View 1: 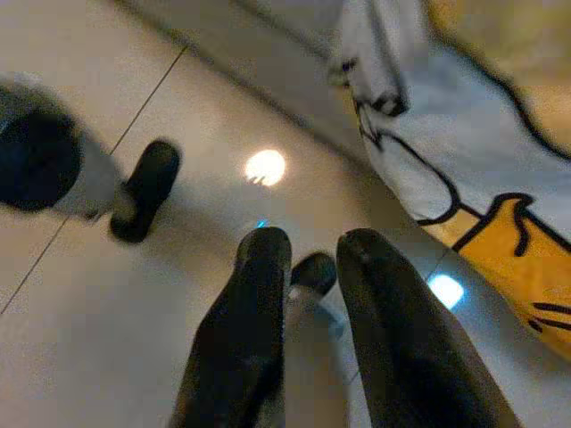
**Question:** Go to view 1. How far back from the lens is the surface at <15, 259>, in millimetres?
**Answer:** 626 mm

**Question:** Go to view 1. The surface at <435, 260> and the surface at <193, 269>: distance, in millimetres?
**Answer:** 411 mm

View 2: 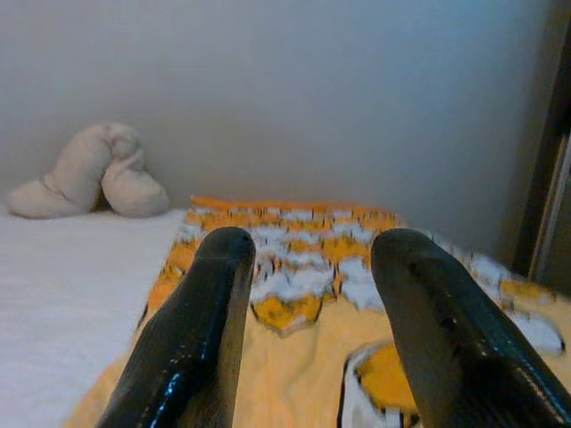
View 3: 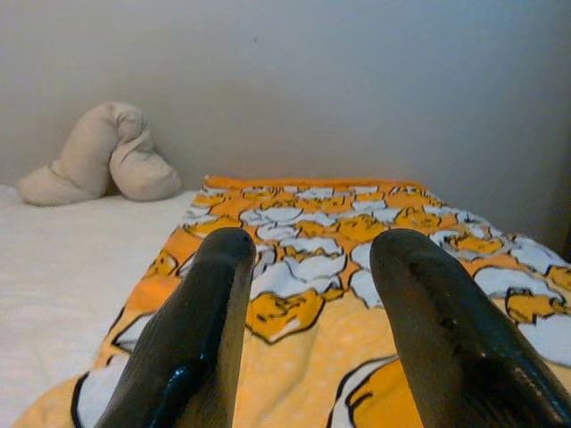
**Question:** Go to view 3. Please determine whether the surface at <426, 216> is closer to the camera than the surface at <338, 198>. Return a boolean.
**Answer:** true

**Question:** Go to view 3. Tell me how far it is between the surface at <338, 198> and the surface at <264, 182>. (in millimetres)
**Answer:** 281 mm

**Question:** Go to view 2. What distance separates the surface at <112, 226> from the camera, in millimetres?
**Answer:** 1025 mm

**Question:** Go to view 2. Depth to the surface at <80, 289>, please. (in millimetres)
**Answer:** 656 mm

